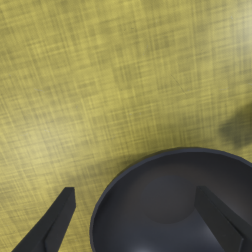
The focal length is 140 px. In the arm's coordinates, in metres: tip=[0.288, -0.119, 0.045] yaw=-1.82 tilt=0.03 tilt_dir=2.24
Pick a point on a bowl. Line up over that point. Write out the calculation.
Bowl: pixel (167, 226)
Where the gripper would land: (132, 166)
Offset right in the image ≈ 0.050 m
Offset up in the image ≈ -0.105 m
Image right, in the arm's axes = (cos(yaw), sin(yaw)) = (cos(-1.82), sin(-1.82)) = (-0.247, -0.969)
Image up, in the arm's axes = (-sin(yaw), cos(yaw)) = (0.969, -0.247)
Move = offset right × image right + offset up × image up = 0.050 × (-0.247, -0.969) + (-0.105) × (0.969, -0.247) = (-0.114, -0.023) m
Goal = tip + move = (0.288, -0.119) + (-0.114, -0.023) = (0.174, -0.142) m
Length of the move = √((-0.114)² + (-0.023)²) = 0.116 m
Lined up already (within 0.02 m)? 0.116 ≥ 0.02, so no
